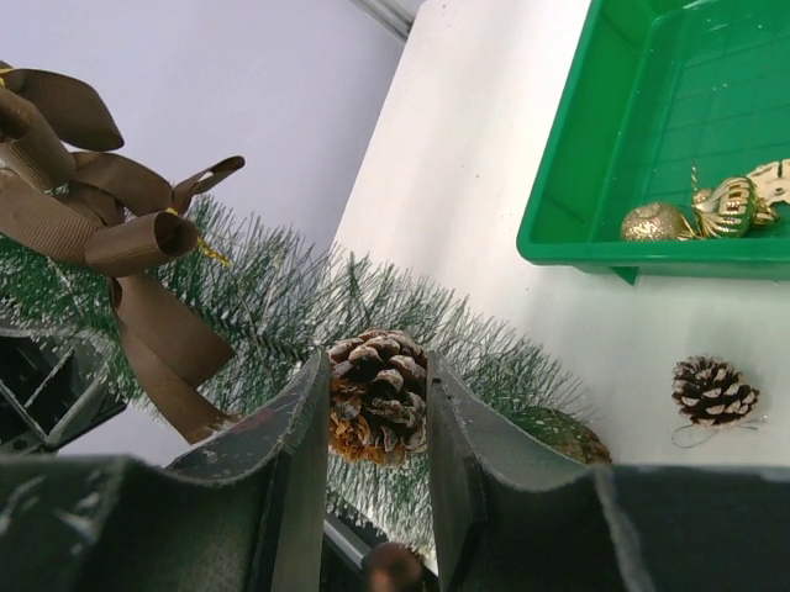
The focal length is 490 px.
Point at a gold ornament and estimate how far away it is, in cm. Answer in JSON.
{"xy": [657, 221], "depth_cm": 28.9}
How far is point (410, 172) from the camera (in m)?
0.61
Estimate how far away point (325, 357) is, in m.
0.14
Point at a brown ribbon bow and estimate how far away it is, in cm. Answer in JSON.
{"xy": [78, 225], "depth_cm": 15.3}
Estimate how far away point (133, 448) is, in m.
0.65
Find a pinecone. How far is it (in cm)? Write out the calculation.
Position in the image: (711, 394)
Opposite edges: (687, 415), (734, 368)
Size in the image = sqrt((734 - 687)^2 + (415 - 368)^2) = 66 px
Actual size ≈ 3.3 cm
Distance = focal length * actual size / size in the image = 490 * 3.3 / 66 = 24.5 cm
